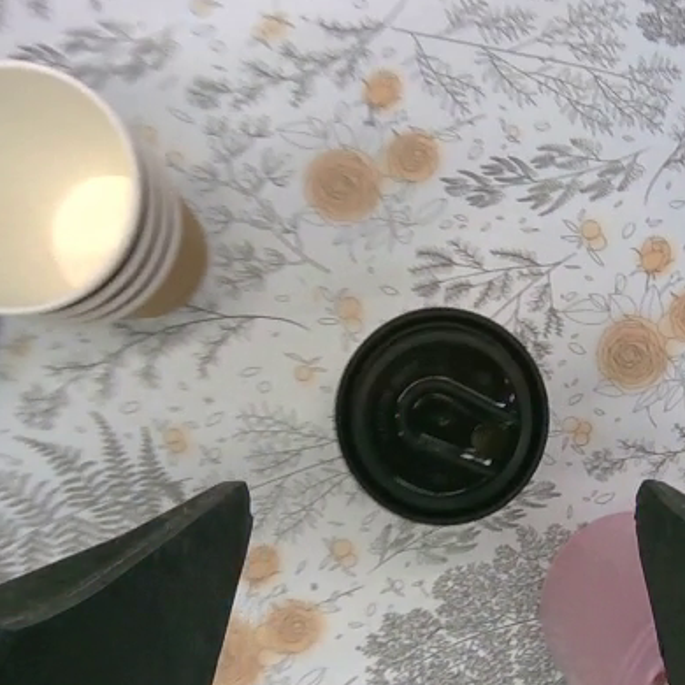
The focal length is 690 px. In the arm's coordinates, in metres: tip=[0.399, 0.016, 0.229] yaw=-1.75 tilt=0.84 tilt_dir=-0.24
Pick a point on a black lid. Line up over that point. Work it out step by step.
Black lid: at (439, 394)
Spot straight below the gripper: (426, 448)
Offset right in the image ≈ 0.005 m
Offset up in the image ≈ 0.021 m
Image right, in the arm's axes = (cos(yaw), sin(yaw)) = (cos(-1.75), sin(-1.75)) = (-0.178, -0.984)
Image up, in the arm's axes = (-sin(yaw), cos(yaw)) = (0.984, -0.178)
Move = offset right * image right + offset up * image up = 0.005 * (-0.178, -0.984) + 0.021 * (0.984, -0.178) = (0.020, -0.009) m
Target = tip + move = (0.399, 0.016) + (0.020, -0.009) = (0.419, 0.007) m
Length of the move = sqrt(0.020^2 + (-0.009)^2) = 0.022 m
Already lined up (within 0.02 m)? 0.022 >= 0.02, so no
